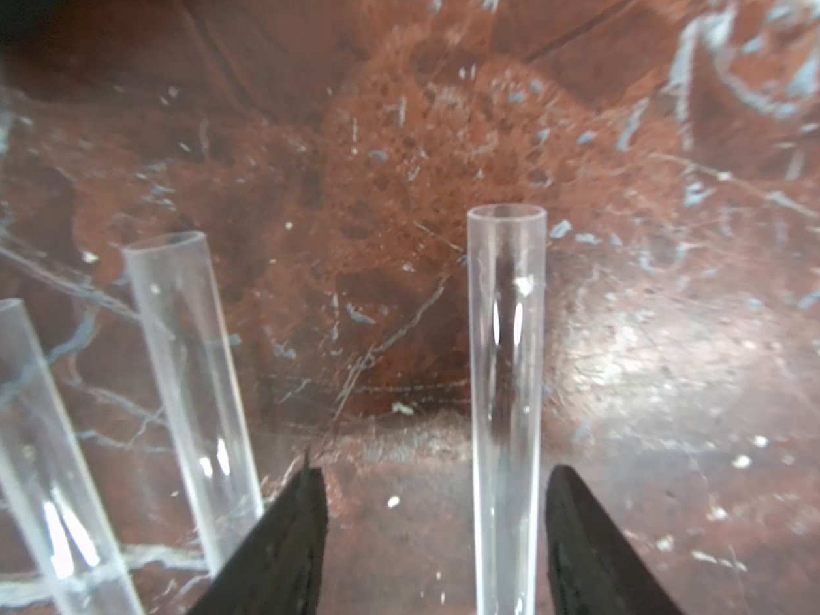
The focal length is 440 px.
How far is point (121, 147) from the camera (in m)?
0.095
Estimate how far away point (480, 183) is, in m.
0.091
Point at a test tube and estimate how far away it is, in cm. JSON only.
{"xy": [168, 262], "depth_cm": 9.9}
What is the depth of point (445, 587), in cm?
11.8
